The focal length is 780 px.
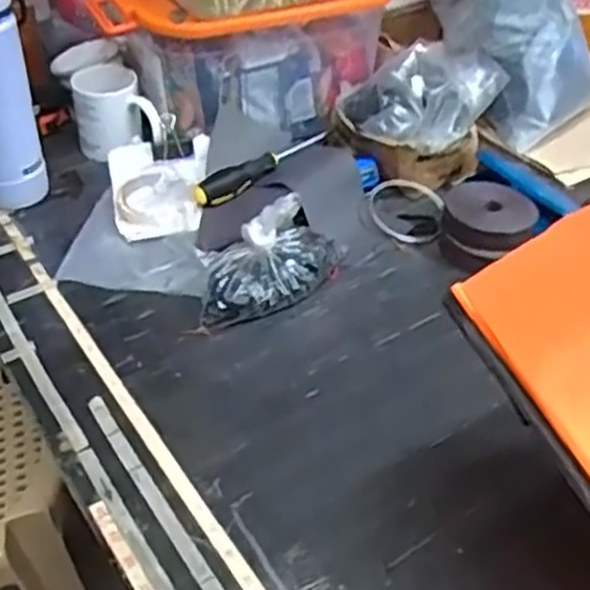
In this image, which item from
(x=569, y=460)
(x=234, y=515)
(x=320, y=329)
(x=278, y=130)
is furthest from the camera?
(x=278, y=130)

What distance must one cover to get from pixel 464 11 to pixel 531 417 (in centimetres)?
71.9

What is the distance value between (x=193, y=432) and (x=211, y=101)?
0.452 metres

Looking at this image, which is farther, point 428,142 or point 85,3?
point 85,3

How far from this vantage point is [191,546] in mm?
584

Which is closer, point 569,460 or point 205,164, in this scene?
point 569,460

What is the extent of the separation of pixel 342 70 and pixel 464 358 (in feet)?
1.444

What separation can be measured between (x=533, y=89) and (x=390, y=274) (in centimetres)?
32.9

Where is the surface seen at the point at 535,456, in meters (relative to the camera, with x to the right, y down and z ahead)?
(0.189, 0.127, 0.618)

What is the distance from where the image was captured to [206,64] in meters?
0.881

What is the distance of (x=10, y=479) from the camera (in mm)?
1011

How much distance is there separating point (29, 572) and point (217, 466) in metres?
0.523

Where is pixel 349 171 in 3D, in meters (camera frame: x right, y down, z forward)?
(0.065, -0.146, 0.917)

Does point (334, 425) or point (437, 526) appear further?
point (334, 425)

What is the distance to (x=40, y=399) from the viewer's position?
2.230 feet

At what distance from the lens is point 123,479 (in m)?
0.623

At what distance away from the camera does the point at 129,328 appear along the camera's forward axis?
753 millimetres

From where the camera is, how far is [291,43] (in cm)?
91.7

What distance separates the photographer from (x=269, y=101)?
95.0cm

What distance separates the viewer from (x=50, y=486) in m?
0.994

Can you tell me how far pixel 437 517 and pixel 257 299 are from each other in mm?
265

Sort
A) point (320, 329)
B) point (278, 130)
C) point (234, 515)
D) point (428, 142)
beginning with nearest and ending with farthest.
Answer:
point (234, 515)
point (320, 329)
point (428, 142)
point (278, 130)

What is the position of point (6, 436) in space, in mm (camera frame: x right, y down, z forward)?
(-406, 199, 1094)
